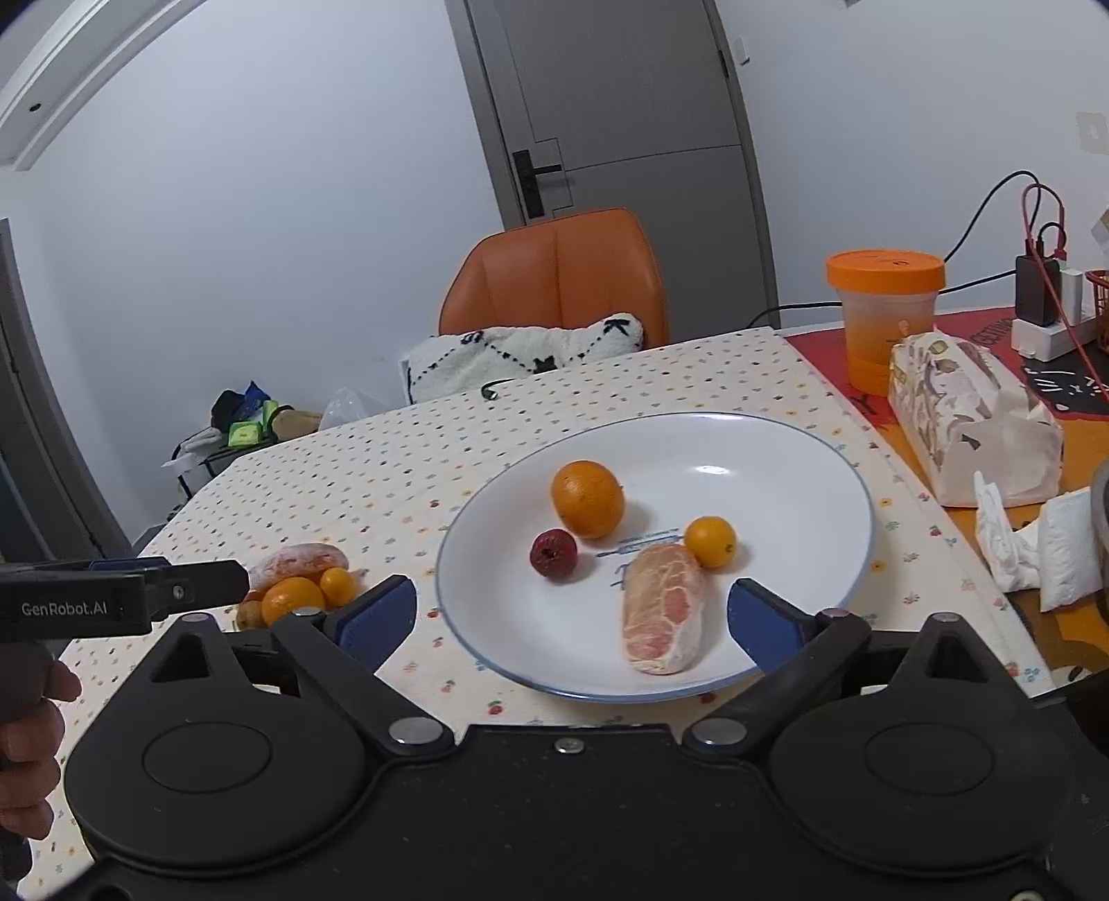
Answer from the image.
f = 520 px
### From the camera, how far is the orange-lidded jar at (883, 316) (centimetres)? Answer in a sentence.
The camera is separated from the orange-lidded jar at (883, 316) by 32.7 cm.

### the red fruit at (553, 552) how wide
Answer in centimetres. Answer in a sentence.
A gripper closing on the red fruit at (553, 552) needs an opening of about 2.4 cm.

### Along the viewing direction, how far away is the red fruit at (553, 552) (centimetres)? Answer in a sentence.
The range from the camera to the red fruit at (553, 552) is 25.5 cm.

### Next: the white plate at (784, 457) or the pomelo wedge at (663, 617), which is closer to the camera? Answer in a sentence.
Out of the white plate at (784, 457) and the pomelo wedge at (663, 617), closest to the camera is the pomelo wedge.

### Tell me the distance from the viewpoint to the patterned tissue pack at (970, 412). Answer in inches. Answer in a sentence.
The patterned tissue pack at (970, 412) sits 8.3 in from the camera.

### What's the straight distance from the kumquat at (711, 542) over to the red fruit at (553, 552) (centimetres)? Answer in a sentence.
The kumquat at (711, 542) and the red fruit at (553, 552) sit about 7.8 cm from each other.

